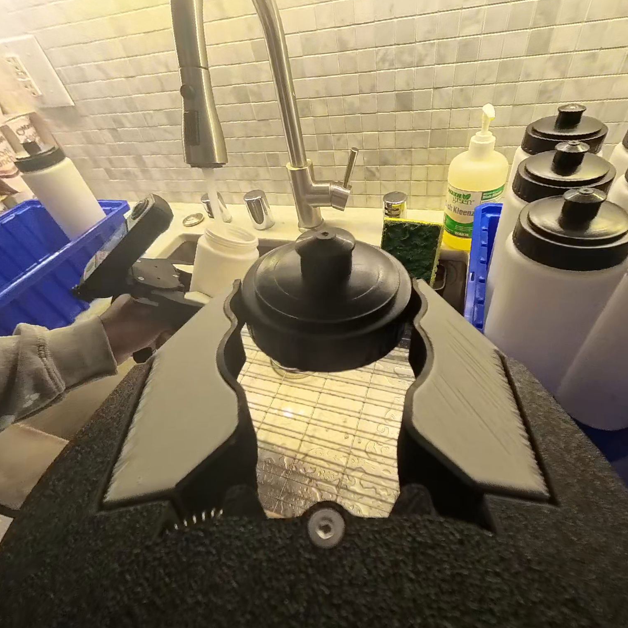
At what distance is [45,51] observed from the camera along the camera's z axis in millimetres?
657

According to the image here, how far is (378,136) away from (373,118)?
0.096ft

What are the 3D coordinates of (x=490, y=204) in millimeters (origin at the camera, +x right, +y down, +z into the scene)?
(228, -138, 413)

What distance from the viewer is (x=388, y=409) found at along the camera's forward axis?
54.1 centimetres

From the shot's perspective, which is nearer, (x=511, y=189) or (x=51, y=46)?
(x=511, y=189)

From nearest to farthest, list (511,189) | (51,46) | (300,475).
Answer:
(511,189), (300,475), (51,46)

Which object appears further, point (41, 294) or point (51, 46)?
point (51, 46)

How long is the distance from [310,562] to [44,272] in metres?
0.609

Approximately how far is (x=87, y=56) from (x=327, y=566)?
880 mm

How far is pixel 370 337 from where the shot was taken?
0.112 meters

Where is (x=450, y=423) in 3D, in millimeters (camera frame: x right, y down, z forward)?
(30, 24, 71)

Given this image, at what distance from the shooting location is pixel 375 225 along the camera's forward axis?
0.611 m

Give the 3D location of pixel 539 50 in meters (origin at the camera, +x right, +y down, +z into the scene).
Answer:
(0.291, -0.336, 0.411)

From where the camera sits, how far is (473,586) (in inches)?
1.75

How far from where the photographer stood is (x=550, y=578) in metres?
0.045

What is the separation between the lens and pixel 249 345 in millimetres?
674

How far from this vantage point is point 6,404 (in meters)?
0.321

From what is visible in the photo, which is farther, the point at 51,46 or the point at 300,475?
the point at 51,46

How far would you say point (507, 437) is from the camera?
6.8 cm

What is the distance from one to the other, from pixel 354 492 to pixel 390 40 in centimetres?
63.2

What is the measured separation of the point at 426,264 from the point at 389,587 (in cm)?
52.8

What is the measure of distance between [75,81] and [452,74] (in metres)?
0.709

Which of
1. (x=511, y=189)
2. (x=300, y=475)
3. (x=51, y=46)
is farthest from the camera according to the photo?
(x=51, y=46)
